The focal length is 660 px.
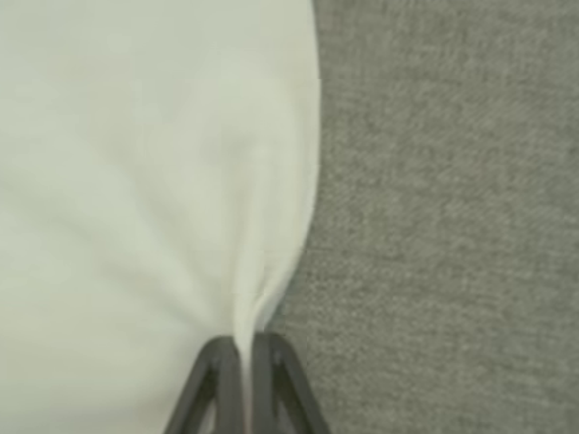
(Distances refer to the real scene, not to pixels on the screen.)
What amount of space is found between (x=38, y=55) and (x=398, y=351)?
0.232 ft

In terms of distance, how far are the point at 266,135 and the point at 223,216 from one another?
1.4cm

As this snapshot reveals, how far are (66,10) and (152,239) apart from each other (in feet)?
0.131

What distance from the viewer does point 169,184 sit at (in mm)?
98

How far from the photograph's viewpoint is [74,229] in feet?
0.309

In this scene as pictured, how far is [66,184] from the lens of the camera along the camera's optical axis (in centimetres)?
9.6

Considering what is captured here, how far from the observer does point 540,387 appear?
0.094 metres

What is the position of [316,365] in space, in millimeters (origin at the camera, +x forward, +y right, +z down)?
(93, 4, 21)

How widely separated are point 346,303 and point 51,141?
0.050m

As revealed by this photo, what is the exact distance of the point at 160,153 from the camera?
9.9 cm

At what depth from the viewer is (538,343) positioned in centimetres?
9.6

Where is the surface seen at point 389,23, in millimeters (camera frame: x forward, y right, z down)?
(111, 15, -30)

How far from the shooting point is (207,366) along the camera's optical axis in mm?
86

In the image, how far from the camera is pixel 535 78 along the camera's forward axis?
110 mm

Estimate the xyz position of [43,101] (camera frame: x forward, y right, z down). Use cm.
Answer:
(10.0, -3.8, -1.8)

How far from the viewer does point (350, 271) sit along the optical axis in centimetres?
9.7
